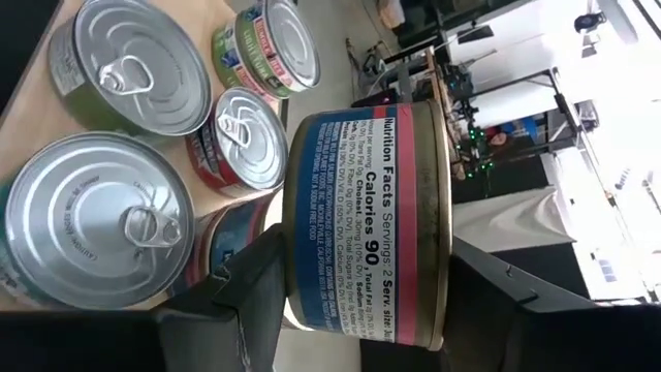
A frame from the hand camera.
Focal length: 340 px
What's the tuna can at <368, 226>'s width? 43mm
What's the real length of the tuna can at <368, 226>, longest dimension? 68mm
